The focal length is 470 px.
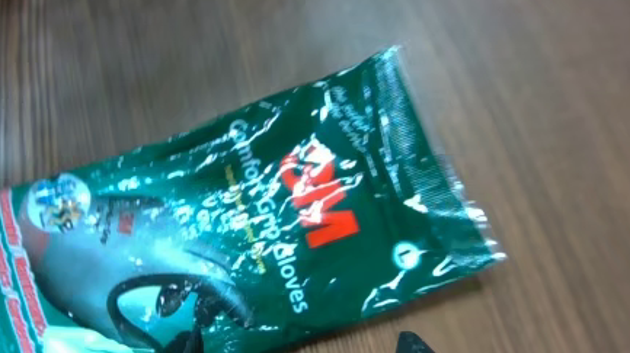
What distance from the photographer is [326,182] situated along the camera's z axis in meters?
0.27

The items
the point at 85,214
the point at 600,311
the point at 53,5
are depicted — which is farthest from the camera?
the point at 53,5

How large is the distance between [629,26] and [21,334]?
0.42 m

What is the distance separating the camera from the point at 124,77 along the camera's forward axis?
12.01 inches

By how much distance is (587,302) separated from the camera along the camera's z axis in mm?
265

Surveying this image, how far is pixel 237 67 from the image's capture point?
0.31m

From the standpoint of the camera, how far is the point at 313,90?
28.3cm

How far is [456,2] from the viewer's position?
1.090 ft

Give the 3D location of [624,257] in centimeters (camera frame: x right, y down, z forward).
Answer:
(17.8, 4.7, 27.4)

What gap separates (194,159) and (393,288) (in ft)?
0.42

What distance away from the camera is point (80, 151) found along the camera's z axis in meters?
0.29

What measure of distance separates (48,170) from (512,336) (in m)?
0.29

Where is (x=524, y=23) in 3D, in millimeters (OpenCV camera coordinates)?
(143, -105, 327)

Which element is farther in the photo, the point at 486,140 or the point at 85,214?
the point at 486,140

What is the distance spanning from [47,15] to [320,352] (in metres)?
0.29

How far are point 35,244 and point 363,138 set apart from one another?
0.18 meters

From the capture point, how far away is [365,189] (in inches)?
10.40

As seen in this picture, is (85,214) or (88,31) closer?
(85,214)

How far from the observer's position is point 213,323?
23.9 centimetres

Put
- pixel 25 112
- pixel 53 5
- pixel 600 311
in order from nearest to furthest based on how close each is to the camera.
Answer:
pixel 600 311
pixel 25 112
pixel 53 5

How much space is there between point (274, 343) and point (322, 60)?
18.0 centimetres

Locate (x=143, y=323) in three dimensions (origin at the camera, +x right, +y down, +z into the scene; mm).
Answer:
(-88, 75, 238)

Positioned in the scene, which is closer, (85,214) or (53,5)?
(85,214)
